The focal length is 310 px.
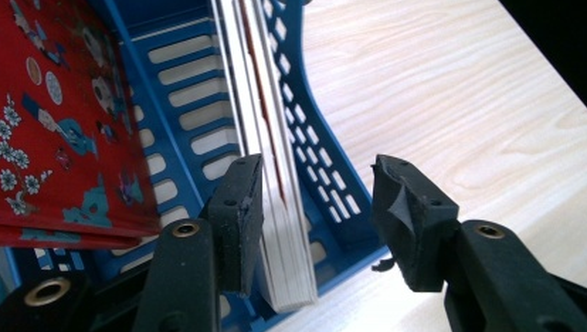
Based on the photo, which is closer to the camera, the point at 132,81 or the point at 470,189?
the point at 132,81

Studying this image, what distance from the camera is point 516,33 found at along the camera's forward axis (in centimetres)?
36.9

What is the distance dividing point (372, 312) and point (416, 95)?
210 millimetres

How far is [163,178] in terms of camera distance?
240mm

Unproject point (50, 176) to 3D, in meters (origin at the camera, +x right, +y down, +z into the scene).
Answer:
(-0.098, 0.004, 0.122)

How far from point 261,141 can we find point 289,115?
4.21 inches

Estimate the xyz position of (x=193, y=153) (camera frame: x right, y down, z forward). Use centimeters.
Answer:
(-8.1, -1.0, 25.0)

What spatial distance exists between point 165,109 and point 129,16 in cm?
8.8

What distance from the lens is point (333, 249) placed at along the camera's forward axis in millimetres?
244

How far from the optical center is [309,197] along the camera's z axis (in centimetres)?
25.7

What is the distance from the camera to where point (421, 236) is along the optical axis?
0.076m

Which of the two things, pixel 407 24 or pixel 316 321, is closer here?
pixel 316 321

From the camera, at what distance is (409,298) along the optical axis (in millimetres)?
247

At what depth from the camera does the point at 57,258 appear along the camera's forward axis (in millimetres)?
167

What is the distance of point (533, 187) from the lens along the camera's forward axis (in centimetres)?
30.1

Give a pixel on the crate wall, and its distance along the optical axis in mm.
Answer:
(326, 186), 218 mm

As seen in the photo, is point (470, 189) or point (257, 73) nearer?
point (257, 73)

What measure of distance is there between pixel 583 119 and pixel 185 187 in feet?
1.396

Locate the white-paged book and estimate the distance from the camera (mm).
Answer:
(267,136), 125 mm
